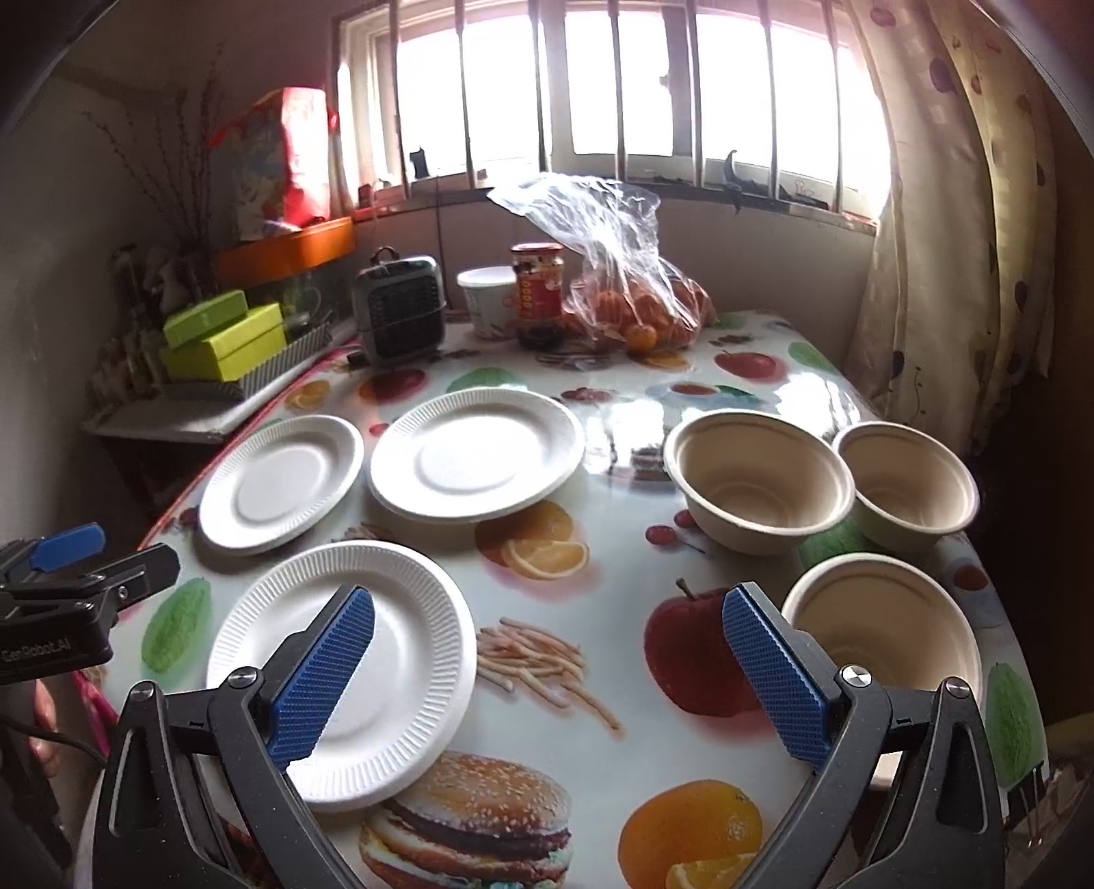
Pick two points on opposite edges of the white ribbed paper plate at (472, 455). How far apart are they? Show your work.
Physical size ≈ 17.3 cm
Opposite edges: (369, 476), (582, 432)
Size in pixels = √((582 − 369)² + (476 − 432)²) = 217 px
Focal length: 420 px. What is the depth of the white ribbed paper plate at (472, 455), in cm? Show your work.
Depth = focal length × physical size ÷ size in pixels = 420 × 17.3 ÷ 217 = 33.5 cm
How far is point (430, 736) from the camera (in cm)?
15.6
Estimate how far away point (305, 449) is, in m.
0.36
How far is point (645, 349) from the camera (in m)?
0.50
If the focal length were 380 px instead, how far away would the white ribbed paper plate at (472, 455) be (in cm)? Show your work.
Depth = focal length × physical size ÷ size in pixels = 380 × 17.3 ÷ 217 = 30.3 cm
